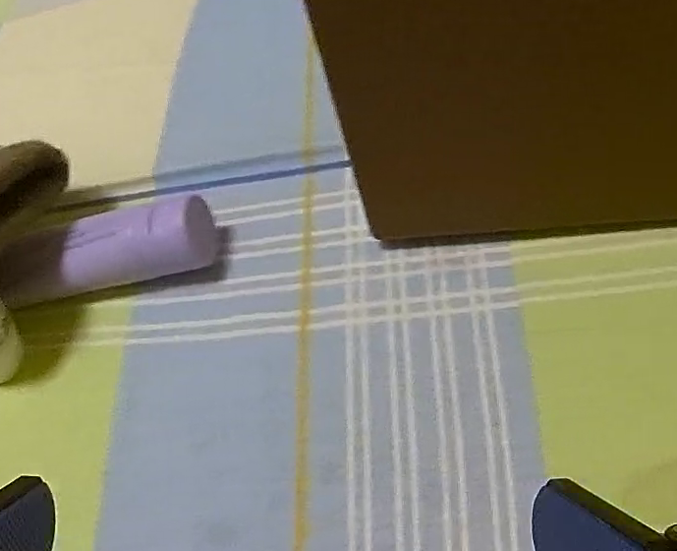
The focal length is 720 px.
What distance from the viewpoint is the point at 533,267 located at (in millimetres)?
254

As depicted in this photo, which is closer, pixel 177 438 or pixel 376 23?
pixel 376 23

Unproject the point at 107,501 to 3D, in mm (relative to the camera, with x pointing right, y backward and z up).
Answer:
(-78, -234, -76)

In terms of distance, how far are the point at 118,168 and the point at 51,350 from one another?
9.4 centimetres

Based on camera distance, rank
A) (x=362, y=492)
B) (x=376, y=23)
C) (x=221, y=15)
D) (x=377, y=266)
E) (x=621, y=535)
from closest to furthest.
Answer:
1. (x=621, y=535)
2. (x=376, y=23)
3. (x=362, y=492)
4. (x=377, y=266)
5. (x=221, y=15)

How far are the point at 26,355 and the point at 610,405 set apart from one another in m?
0.22

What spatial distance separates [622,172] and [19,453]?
236 millimetres

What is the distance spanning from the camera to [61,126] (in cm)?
35.2

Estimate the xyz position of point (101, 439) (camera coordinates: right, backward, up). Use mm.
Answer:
(-84, -249, -58)

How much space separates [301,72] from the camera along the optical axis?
13.19 inches

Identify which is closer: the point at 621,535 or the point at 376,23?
the point at 621,535

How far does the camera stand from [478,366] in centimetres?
23.7

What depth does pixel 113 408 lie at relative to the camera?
0.836 ft

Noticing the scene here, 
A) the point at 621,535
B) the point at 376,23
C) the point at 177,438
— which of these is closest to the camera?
the point at 621,535

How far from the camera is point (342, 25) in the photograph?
0.614 feet

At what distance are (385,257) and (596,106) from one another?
0.10 metres

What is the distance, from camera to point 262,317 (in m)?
0.27

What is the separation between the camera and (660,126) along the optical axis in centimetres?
20.9

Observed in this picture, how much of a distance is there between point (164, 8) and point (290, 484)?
0.29m

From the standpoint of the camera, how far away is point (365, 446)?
229 millimetres

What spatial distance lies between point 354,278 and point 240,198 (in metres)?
0.07

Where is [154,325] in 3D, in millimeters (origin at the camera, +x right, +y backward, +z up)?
(-69, -272, -19)
